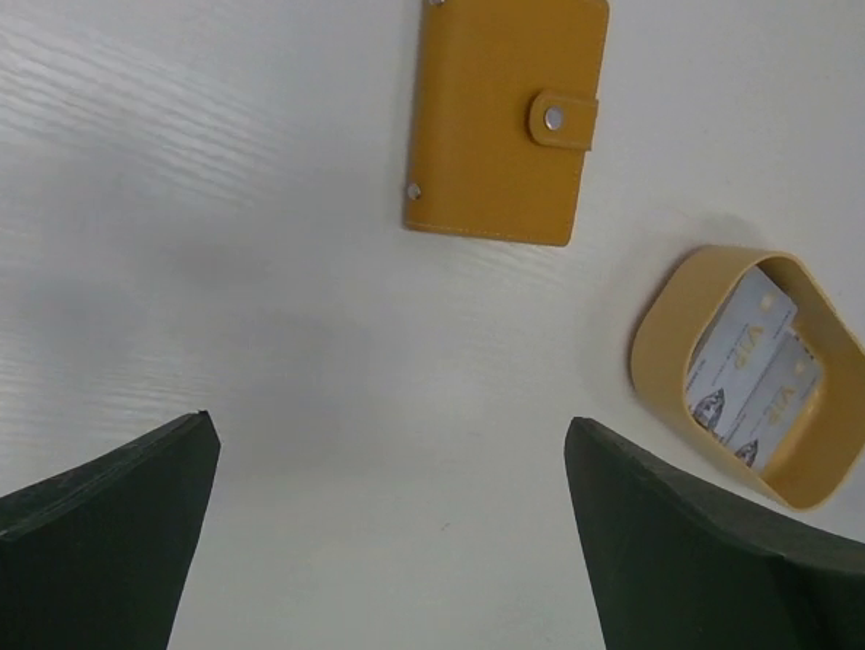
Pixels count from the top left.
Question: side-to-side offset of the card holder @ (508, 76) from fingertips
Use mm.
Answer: right: 42 millimeters

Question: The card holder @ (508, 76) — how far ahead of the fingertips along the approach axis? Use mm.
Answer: approximately 167 millimeters

